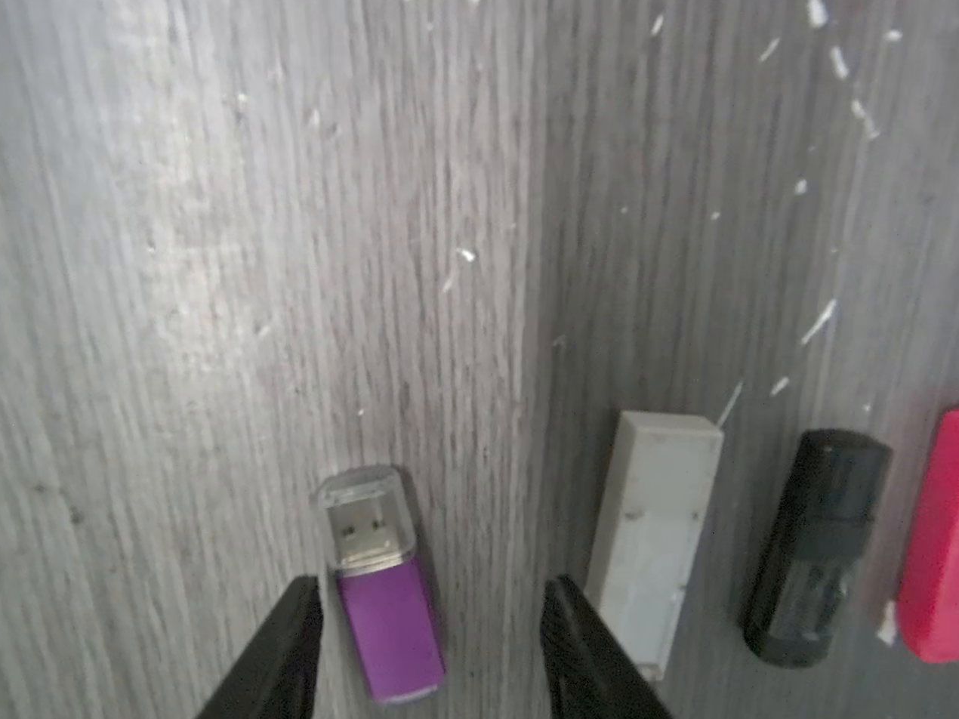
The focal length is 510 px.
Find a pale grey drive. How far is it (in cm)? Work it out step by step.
Pixel: (656, 537)
Edges: (595, 532), (696, 553)
Apparent size = sqrt((696 - 595)^2 + (553 - 532)^2) = 103 px
Physical size: about 2.1 cm
Distance = focal length * physical size / apparent size = 510 * 2.1 / 103 = 10.4 cm
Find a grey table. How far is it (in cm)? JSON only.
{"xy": [135, 245], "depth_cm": 8.5}
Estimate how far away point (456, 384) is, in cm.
9.5
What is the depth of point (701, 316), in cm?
9.4
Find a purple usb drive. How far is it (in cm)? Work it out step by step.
Pixel: (390, 627)
Edges: (355, 469), (405, 701)
Apparent size = sqrt((405 - 355)^2 + (701 - 469)^2) = 237 px
Physical size: about 4.6 cm
Distance = focal length * physical size / apparent size = 510 * 4.6 / 237 = 9.9 cm
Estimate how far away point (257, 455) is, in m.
0.096
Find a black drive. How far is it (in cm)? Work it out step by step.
Pixel: (815, 543)
Edges: (775, 666), (853, 431)
Apparent size = sqrt((853 - 775)^2 + (666 - 431)^2) = 248 px
Physical size: about 5.0 cm
Distance = focal length * physical size / apparent size = 510 * 5.0 / 248 = 10.3 cm
